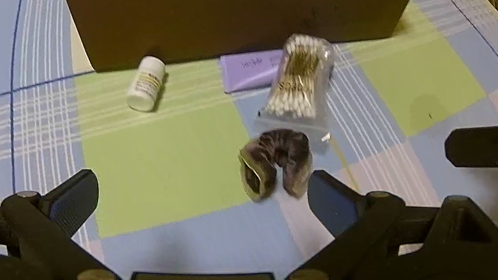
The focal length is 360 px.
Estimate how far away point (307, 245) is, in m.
0.262
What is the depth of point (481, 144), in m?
0.131
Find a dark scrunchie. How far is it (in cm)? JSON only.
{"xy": [276, 161], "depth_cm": 28.2}
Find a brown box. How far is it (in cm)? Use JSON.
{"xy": [239, 10], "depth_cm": 32.1}
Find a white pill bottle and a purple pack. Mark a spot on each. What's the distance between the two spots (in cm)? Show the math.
White pill bottle: pixel (147, 83), depth ≈ 32.6 cm
Purple pack: pixel (250, 68), depth ≈ 35.2 cm
Difference in the image plane ≈ 9.7 cm
Depth difference = 35.2 − 32.6 = 2.6 cm
Straight-line distance = √(difference in the image plane² + depth difference²) = √(9.7² + 2.6²) = 10.0 cm
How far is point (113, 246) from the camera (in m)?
0.264
